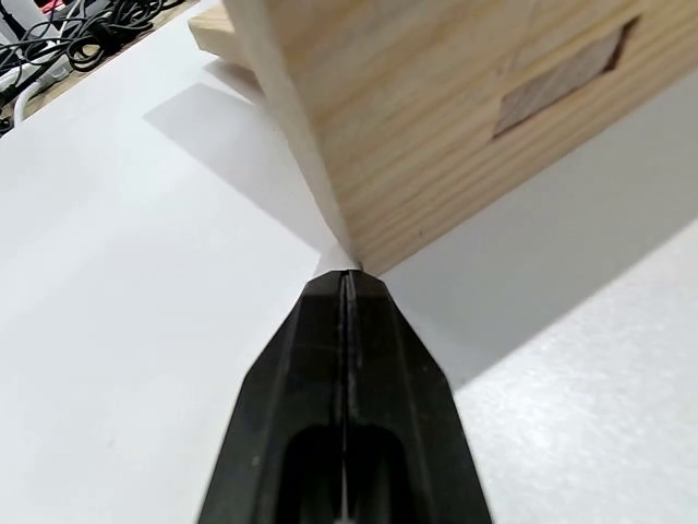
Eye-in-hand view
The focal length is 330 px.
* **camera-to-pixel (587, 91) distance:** 9.6 cm
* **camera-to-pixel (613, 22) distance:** 8.0 cm
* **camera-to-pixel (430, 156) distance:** 8.0 cm
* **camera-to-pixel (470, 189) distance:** 9.7 cm
